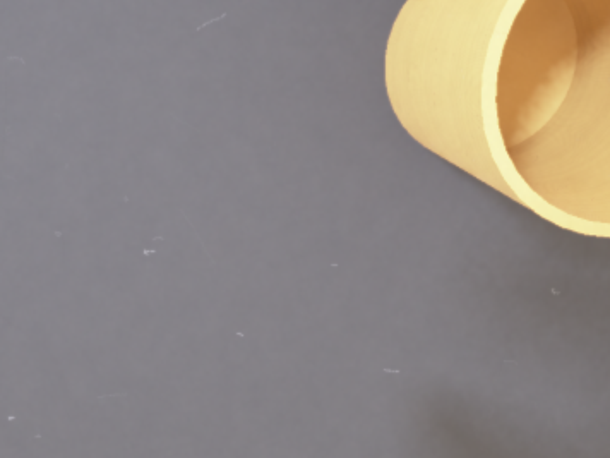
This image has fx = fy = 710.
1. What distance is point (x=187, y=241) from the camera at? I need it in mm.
265 mm
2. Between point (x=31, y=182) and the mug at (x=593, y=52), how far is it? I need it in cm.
19.7 cm
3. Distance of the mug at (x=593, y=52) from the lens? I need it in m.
0.245 m
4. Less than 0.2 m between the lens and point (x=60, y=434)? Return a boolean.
false
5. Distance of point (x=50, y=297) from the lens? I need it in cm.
26.6 cm
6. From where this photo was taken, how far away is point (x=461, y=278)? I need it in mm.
279 mm
